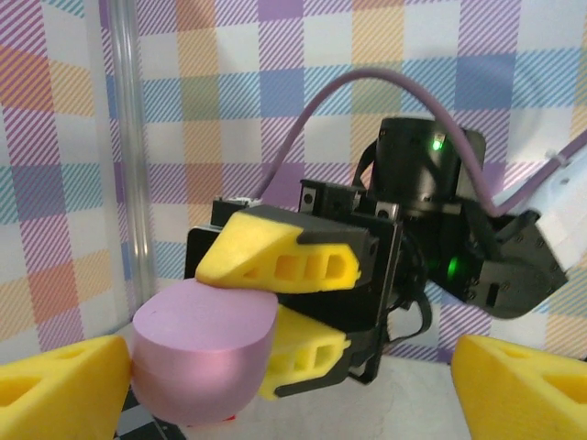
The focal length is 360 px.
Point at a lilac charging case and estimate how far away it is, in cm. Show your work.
Position in the image: (203, 339)
Endpoints: (133, 342), (266, 366)
Apparent size = √((266 − 133)² + (366 − 342)²) = 135 px
Actual size ≈ 3.7 cm
Depth = focal length × actual size ÷ apparent size = 360 × 3.7 ÷ 135 = 9.9 cm
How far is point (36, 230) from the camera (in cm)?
59.4
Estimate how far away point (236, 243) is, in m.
0.134
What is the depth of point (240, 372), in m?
0.094
